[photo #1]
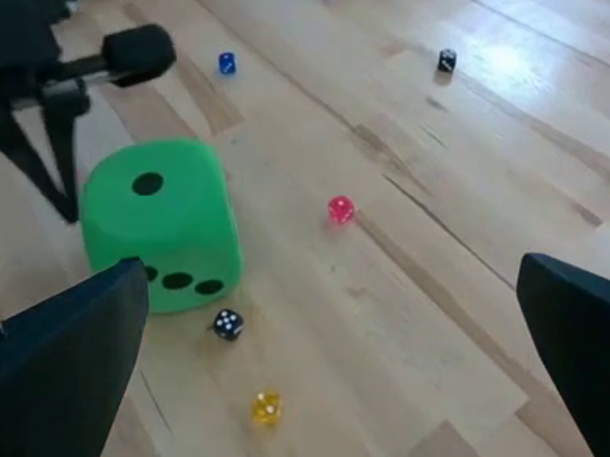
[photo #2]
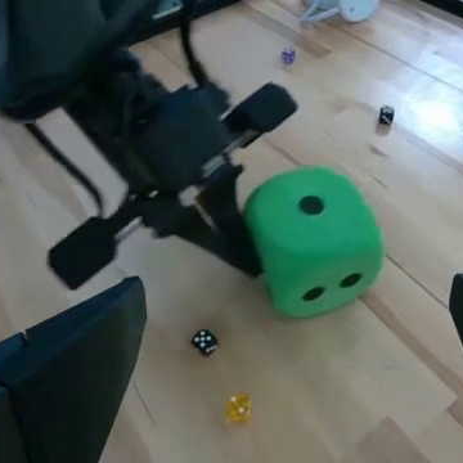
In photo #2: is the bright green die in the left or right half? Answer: right
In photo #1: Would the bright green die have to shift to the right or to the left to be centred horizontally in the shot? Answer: right
